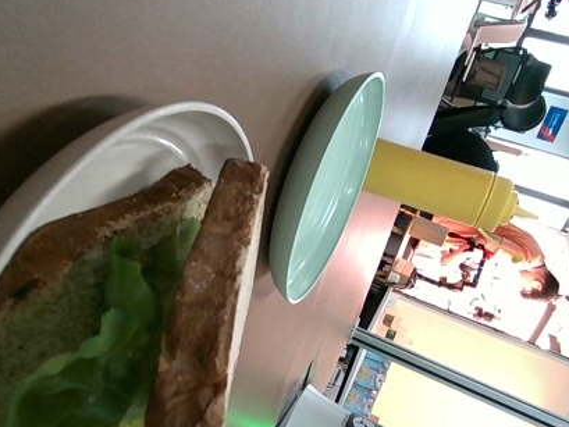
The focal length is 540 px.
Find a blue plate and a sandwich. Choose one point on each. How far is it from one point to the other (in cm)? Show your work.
Blue plate: at (347, 155), depth ≈ 50.6 cm
Sandwich: at (102, 342), depth ≈ 17.5 cm
Gap in the image plane ≈ 19.9 cm
Depth gap = 50.6 - 17.5 = 33.1 cm
Distance = √(gap in the image plane² + depth gap²) = √(19.9² + 33.1²) = 38.6 cm
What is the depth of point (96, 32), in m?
0.167
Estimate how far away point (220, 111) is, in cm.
19.7
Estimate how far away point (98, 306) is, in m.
0.182
